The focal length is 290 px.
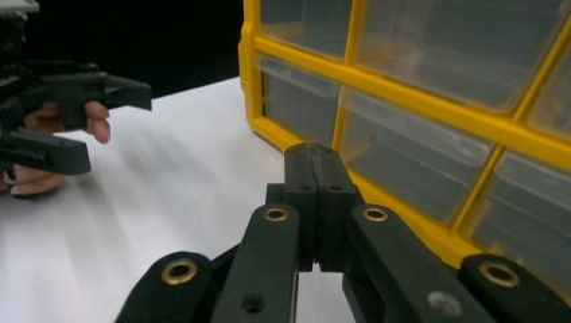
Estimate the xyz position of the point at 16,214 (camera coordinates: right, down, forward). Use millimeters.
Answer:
(-235, 47, 255)

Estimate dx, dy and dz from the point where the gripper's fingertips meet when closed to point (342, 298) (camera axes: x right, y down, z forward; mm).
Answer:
(32, 90, 93)

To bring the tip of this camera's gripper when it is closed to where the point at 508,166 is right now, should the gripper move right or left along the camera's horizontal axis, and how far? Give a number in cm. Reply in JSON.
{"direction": "right", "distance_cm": 11.8}

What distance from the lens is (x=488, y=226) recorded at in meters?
0.194

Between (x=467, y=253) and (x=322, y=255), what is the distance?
6.82 inches

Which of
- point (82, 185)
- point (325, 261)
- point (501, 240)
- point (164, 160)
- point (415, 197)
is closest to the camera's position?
point (325, 261)

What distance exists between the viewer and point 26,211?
258mm

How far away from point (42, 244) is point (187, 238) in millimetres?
114

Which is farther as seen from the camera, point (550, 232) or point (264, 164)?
point (264, 164)

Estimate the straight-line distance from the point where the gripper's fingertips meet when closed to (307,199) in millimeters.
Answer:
30

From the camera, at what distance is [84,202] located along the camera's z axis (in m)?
0.271

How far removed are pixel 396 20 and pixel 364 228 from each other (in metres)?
0.177

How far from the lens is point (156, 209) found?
0.881 feet

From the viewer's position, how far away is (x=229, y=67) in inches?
45.48

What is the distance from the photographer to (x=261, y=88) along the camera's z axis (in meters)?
0.339

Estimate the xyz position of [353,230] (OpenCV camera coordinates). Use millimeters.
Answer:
(17, 17, 73)

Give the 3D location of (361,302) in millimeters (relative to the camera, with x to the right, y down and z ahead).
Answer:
(19, 35, 72)

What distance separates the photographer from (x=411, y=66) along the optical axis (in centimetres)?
19.8

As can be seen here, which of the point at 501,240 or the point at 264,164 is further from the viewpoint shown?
the point at 264,164

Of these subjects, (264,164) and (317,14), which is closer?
(317,14)

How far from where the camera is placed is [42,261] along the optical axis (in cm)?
22.0

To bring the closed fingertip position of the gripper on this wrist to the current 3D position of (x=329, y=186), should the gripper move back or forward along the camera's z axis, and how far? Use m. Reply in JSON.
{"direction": "back", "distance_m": 0.028}

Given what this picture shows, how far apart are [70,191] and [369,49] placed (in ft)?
0.985

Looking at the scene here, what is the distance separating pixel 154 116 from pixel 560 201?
0.423 m

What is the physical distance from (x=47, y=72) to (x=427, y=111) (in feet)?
0.982

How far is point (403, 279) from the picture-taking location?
53 mm

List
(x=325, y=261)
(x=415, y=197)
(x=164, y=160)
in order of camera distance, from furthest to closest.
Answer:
(x=164, y=160)
(x=415, y=197)
(x=325, y=261)
